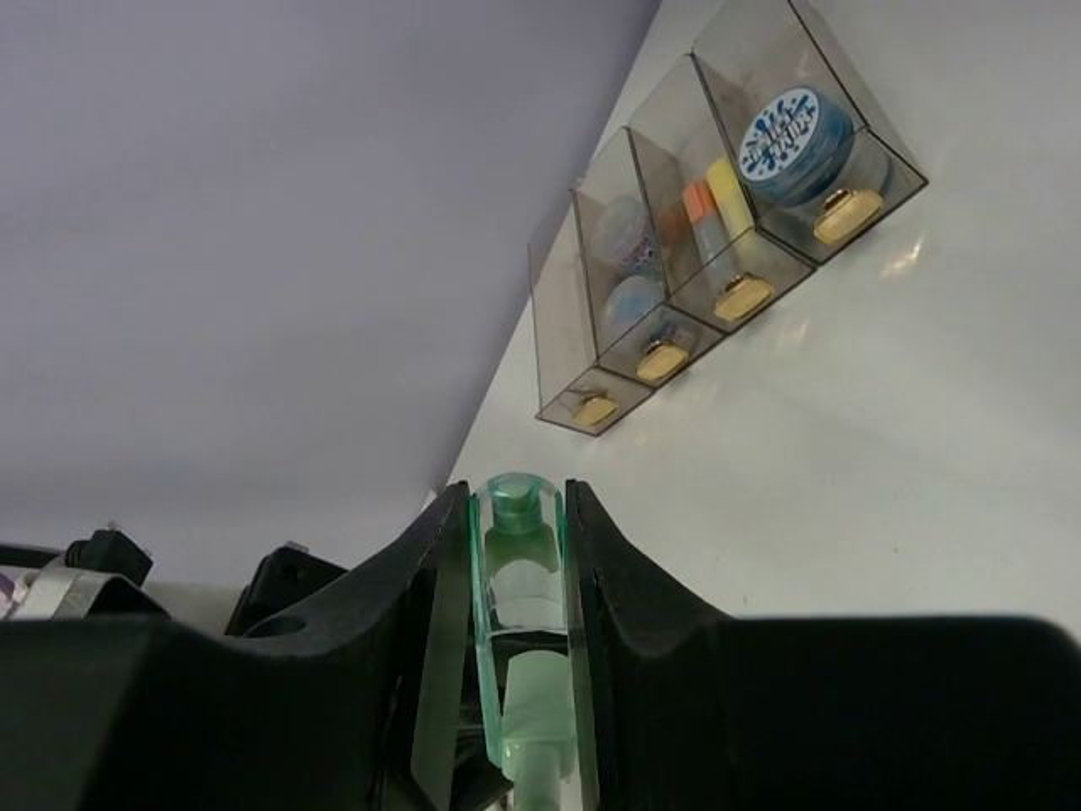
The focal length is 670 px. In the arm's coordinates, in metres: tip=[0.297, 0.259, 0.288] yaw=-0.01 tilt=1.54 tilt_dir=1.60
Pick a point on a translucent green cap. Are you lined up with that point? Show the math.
Translucent green cap: at (517, 502)
Going straight down, the gripper lands at: (1051, 675)
Error right in the image ≈ 0.008 m, after correcting for the viewing angle (in raw pixels, the point is left of the landing spot)
Error up in the image ≈ -0.007 m, after correcting for the viewing angle (in raw pixels, the point is above the landing spot)
Image right, in the arm's axes = (cos(yaw), sin(yaw)) = (cos(-0.01), sin(-0.01)) = (1.000, -0.010)
Image up, in the arm's axes = (-sin(yaw), cos(yaw)) = (0.010, 1.000)
Move = error right × image right + error up × image up = 0.008 × (1.000, -0.010) + (-0.007) × (0.010, 1.000) = (0.008, -0.007) m
Target = tip + move = (0.297, 0.259) + (0.008, -0.007) = (0.305, 0.252) m
Length of the move = √(0.008² + (-0.007)²) = 0.011 m
Lined up (within 0.02 m)? 0.011 < 0.02, so yes
